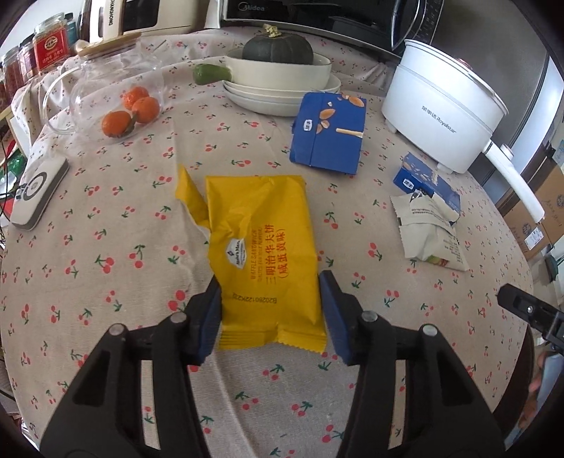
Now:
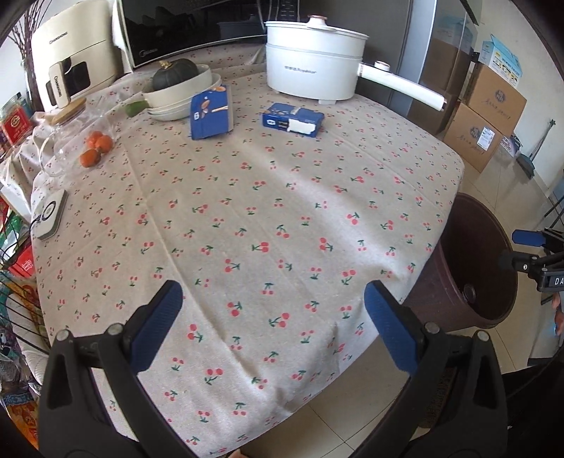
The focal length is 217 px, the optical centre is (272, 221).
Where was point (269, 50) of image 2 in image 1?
[406, 76]
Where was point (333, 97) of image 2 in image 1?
[453, 166]
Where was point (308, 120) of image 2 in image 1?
[452, 204]
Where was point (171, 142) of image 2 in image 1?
[252, 150]
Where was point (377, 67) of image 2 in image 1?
[503, 152]
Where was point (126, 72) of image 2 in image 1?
[207, 27]
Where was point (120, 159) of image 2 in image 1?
[161, 144]
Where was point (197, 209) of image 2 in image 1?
hidden
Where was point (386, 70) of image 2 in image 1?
[510, 159]
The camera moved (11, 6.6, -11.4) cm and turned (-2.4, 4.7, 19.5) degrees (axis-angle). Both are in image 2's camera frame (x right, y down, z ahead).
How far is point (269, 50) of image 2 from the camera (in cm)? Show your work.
In image 1: (406, 76)
Lens distortion: too large to triangulate
Estimated depth: about 35.9 cm
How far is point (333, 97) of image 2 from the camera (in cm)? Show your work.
In image 1: (453, 166)
Lens distortion: too large to triangulate
Estimated depth: about 39.4 cm
